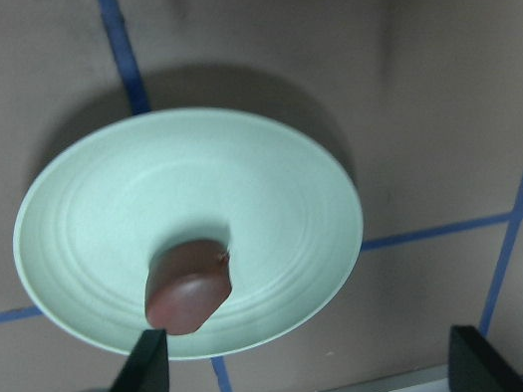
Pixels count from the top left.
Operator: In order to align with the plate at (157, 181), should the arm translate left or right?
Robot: Left.
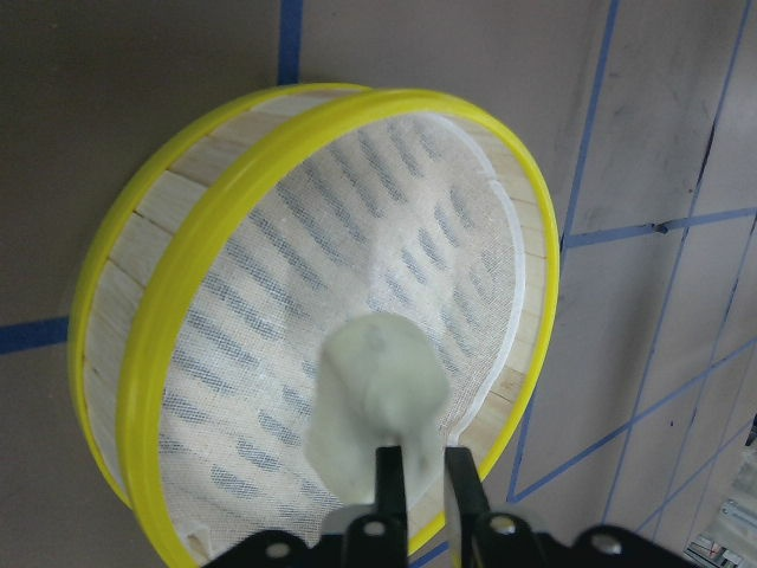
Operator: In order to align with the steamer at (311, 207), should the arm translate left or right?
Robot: Left.
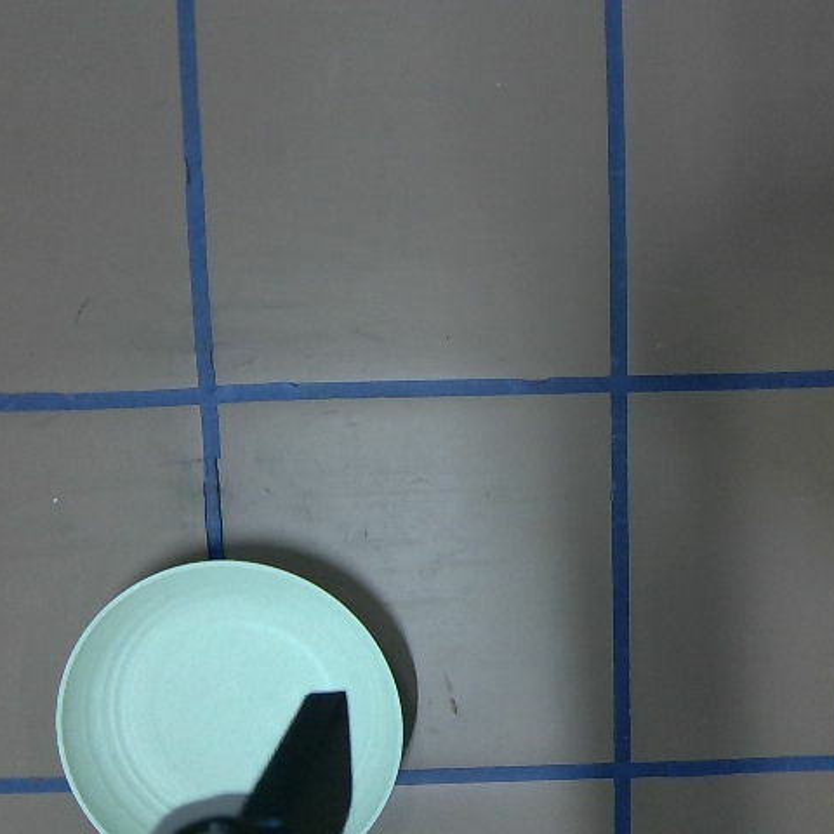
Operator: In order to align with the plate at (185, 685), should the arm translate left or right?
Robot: Left.
